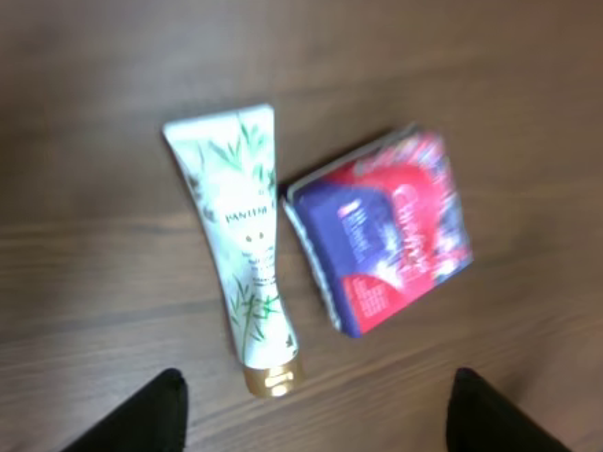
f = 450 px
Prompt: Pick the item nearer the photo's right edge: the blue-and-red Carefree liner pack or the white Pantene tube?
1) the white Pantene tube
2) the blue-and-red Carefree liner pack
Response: 2) the blue-and-red Carefree liner pack

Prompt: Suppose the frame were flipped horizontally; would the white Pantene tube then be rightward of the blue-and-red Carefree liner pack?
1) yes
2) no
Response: 1) yes

